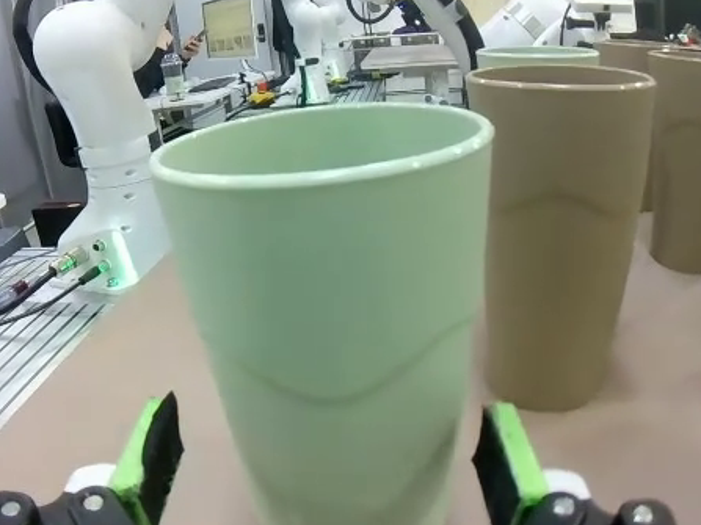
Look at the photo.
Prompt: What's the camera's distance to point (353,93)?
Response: In this image, the depth of point (353,93) is roughly 252.4 cm.

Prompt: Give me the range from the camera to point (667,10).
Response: Looking through the camera, point (667,10) is about 511.2 cm away.

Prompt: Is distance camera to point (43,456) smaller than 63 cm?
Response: yes

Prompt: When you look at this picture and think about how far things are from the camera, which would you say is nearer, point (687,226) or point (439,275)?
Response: Of point (687,226) and point (439,275), nearest the camera position is point (439,275).

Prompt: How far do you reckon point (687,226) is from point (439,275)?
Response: In the real scene, point (687,226) and point (439,275) are separated by 34.5 cm, point to point.

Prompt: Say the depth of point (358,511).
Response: From the lens, point (358,511) is about 15.0 cm away.

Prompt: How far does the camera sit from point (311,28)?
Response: The z-distance from the camera to point (311,28) is 222.5 cm.

